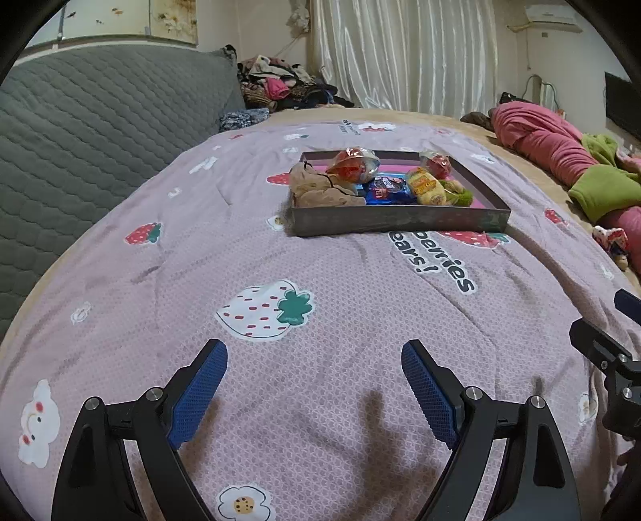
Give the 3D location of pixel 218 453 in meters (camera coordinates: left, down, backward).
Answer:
(0.059, 0.106, -0.111)

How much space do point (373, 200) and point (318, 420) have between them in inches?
10.54

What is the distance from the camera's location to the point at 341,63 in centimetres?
177.2

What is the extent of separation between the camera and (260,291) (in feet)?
0.69

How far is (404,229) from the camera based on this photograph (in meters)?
0.29

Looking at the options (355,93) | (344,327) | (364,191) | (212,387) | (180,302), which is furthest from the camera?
(355,93)

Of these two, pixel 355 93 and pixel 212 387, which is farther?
pixel 355 93

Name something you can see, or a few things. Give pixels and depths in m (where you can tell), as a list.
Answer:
- grey quilted headboard (88, 132)
- blue snack packet (387, 190): 0.306 m
- beige scrunchie (317, 186): 0.283 m
- shallow grey box (401, 223): 0.281 m
- yellow wrapped snack (429, 186): 0.294 m

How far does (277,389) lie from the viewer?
145 mm

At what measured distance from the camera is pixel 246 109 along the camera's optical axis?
1.44 metres

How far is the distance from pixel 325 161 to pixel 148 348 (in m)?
0.43

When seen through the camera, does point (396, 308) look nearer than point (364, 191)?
Yes

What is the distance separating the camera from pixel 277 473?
0.338 ft

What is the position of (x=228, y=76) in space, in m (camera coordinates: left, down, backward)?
(0.554, -1.240, -1.106)

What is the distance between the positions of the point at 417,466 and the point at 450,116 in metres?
3.17

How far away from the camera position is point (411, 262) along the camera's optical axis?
0.24m

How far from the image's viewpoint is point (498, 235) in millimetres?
271

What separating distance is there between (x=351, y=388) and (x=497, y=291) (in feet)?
0.54
